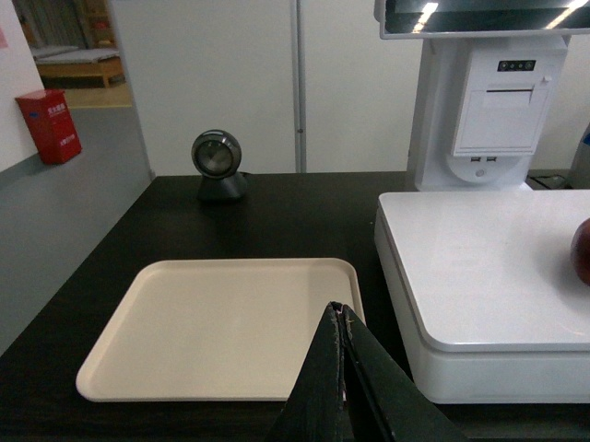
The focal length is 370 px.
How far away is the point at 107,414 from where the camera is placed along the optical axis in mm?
351

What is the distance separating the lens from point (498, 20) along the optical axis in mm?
445

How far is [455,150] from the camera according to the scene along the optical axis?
53.9 cm

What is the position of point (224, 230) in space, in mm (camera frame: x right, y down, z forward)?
(-136, 3, 629)

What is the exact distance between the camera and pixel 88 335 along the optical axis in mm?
436

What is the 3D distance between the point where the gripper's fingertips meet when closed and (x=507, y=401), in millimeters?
314

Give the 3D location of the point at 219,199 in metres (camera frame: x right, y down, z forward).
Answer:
(-0.160, -0.056, 0.699)

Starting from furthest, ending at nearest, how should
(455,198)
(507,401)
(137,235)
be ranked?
1. (137,235)
2. (455,198)
3. (507,401)

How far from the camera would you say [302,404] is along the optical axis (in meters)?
0.066

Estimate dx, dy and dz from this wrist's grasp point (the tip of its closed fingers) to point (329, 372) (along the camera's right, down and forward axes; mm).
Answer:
(-4, 6, -27)

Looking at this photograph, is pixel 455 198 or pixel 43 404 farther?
pixel 455 198

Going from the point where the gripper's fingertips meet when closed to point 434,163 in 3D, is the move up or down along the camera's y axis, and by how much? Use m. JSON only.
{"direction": "up", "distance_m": 0.128}

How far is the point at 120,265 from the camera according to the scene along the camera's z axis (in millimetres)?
555

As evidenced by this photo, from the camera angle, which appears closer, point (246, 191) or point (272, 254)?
point (272, 254)

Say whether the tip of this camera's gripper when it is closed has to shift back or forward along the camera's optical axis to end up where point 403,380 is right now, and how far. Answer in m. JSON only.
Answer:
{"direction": "back", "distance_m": 0.029}

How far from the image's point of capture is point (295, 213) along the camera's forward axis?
0.672m

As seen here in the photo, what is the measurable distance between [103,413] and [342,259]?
0.342m

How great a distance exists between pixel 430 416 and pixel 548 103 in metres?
0.579

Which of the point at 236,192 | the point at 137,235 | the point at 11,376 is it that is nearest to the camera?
the point at 11,376

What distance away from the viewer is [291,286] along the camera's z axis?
1.629 feet

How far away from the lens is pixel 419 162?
0.608m

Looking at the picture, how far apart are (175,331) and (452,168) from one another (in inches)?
18.25

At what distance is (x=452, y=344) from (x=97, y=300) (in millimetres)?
438

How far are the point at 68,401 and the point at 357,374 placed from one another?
40.4 cm

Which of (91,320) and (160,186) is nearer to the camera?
(91,320)

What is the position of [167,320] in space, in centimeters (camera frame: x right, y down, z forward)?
(-16.8, 11.3, 45.2)

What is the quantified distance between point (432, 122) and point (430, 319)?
1.148 ft
